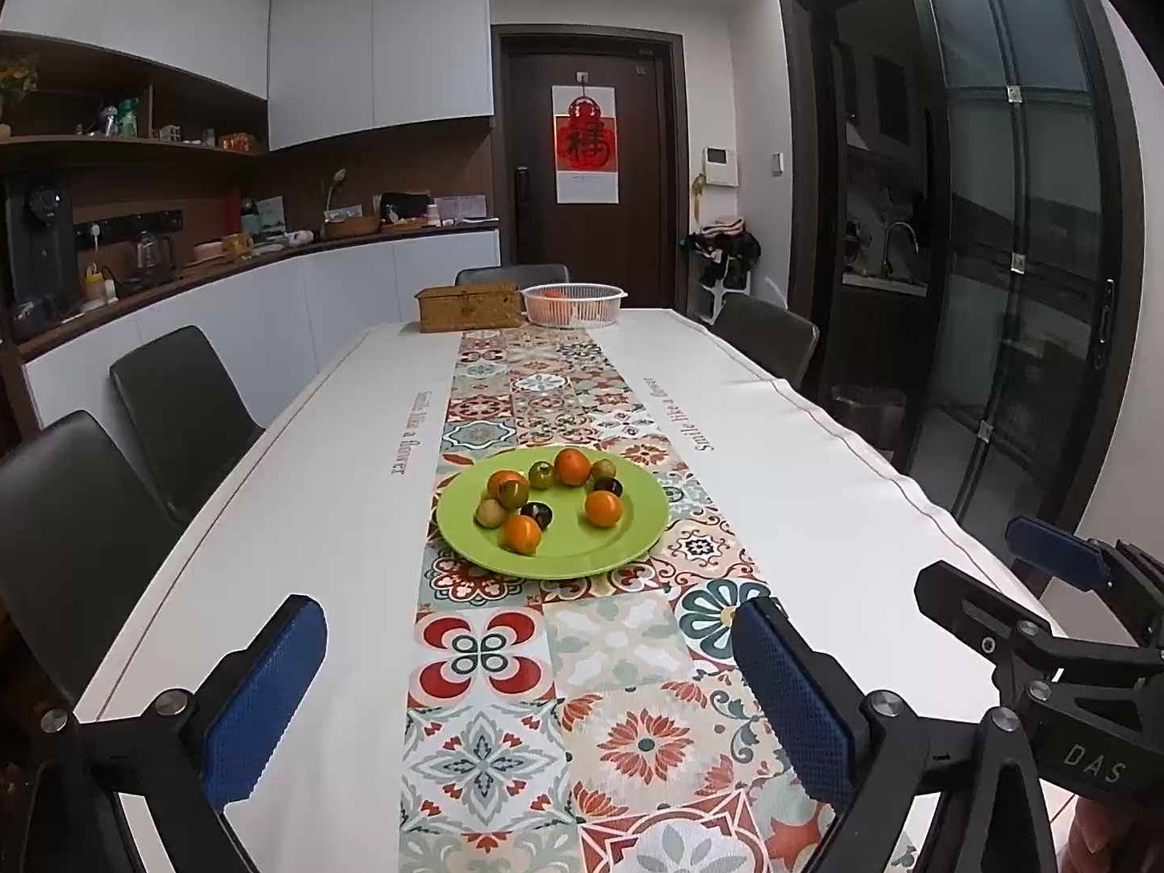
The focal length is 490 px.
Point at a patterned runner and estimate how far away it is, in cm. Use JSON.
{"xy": [603, 791], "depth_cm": 23.2}
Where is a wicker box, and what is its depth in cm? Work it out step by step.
Pixel: (469, 307)
Edge pixels: (420, 310), (520, 303)
Size in the image = √((520 - 420)² + (310 - 303)²) = 100 px
Actual size ≈ 24.8 cm
Distance = focal length × actual size / size in the image = 490 × 24.8 / 100 = 121.5 cm
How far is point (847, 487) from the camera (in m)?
0.493
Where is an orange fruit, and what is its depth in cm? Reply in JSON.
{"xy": [603, 509], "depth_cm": 44.1}
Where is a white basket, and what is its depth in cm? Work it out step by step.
Pixel: (549, 303)
Edge pixels: (525, 305), (620, 305)
Size in the image = 620 - 525 = 95 px
Actual size ≈ 23.6 cm
Distance = focal length × actual size / size in the image = 490 × 23.6 / 95 = 121.7 cm
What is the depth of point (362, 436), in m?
0.665
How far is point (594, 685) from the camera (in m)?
0.302
